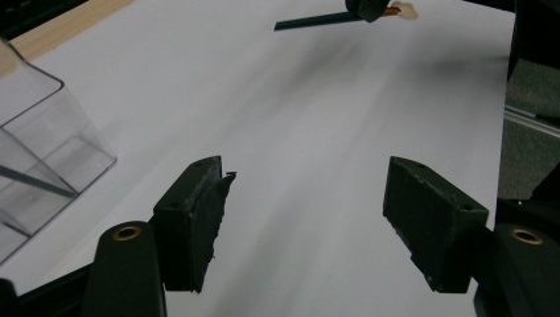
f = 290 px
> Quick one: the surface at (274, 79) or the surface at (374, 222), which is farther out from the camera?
surface at (274, 79)
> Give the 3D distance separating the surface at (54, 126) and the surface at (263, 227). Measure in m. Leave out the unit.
0.161
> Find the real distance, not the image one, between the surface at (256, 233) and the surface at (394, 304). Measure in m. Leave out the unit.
0.109
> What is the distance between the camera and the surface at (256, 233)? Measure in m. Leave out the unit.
0.223
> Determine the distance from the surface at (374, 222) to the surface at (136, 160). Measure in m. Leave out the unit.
0.213
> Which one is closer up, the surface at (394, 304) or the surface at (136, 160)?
surface at (394, 304)
